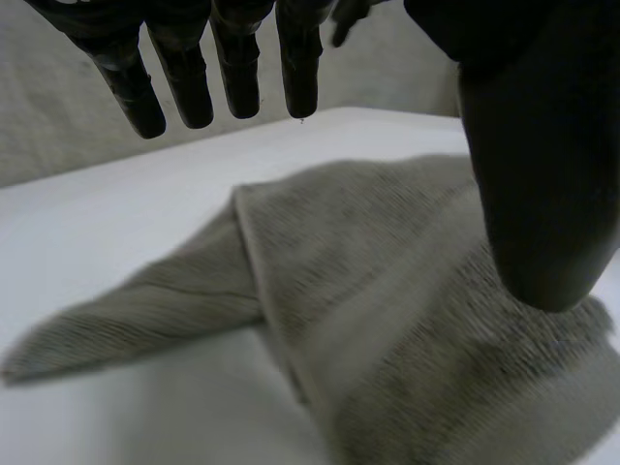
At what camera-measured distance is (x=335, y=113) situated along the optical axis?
0.869 metres

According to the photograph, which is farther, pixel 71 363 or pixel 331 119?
pixel 331 119

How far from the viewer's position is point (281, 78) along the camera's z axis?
31.89 inches

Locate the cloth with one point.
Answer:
(369,290)

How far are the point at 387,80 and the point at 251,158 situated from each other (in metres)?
0.601

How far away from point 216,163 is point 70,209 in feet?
0.700

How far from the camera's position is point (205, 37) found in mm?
678

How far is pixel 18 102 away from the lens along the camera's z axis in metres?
0.539

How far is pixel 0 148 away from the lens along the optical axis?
0.542m

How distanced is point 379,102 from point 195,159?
0.612 meters

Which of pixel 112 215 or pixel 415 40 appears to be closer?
pixel 112 215

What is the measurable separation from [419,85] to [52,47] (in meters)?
0.932

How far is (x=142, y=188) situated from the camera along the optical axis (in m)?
0.524

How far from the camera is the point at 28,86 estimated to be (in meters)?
0.541

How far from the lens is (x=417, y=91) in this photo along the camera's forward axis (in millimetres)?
1137

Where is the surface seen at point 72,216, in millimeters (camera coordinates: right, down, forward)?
(-289, -23, 457)

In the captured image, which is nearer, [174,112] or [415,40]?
[174,112]

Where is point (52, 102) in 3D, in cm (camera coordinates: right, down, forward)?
(-38.7, -20.0, 56.5)
